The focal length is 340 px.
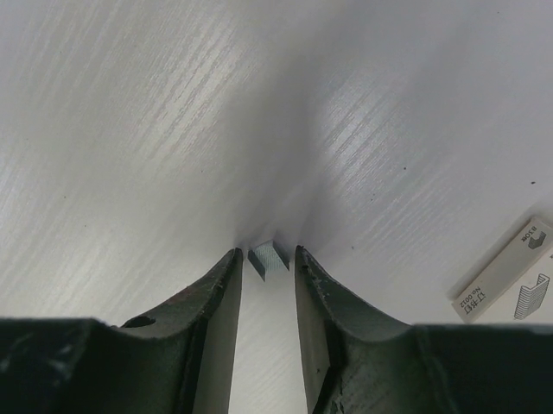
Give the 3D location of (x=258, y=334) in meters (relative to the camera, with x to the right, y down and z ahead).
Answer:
(-0.009, 0.063, 0.172)

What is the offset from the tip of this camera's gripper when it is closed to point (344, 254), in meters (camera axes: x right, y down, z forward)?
(0.034, -0.001, 0.001)

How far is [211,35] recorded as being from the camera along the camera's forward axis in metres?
0.11

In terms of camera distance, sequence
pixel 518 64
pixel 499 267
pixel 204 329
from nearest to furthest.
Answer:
pixel 204 329 → pixel 518 64 → pixel 499 267

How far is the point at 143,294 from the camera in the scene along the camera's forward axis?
0.16 metres

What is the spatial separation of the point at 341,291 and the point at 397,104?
0.07m

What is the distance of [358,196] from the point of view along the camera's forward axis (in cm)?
13.7

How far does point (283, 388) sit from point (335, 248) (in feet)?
0.32

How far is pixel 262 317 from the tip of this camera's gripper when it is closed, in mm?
38

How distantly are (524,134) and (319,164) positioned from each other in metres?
0.08

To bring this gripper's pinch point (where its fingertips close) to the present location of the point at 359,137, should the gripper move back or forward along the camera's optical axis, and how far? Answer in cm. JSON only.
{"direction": "back", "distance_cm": 2.3}

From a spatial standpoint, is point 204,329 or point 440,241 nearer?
point 204,329

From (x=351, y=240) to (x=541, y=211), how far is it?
0.262 feet

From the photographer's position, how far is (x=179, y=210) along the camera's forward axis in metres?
0.14

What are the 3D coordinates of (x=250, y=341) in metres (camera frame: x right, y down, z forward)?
(-0.014, 0.068, 0.174)

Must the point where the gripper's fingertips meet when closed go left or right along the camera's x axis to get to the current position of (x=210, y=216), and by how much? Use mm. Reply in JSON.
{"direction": "left", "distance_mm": 24}

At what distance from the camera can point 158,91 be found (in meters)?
0.12

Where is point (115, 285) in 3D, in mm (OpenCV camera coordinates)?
(-75, 35, 157)

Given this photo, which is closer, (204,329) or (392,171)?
(204,329)

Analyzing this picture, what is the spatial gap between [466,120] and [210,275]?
10.6 cm

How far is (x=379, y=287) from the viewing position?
0.16 metres

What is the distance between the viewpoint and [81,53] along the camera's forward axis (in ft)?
0.37

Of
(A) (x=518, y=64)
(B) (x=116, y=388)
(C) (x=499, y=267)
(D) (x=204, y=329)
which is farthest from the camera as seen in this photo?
(C) (x=499, y=267)

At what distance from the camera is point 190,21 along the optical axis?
4.27 inches

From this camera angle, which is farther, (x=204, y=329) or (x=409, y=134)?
(x=409, y=134)

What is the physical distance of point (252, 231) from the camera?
14.4cm

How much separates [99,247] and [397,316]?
0.471 ft
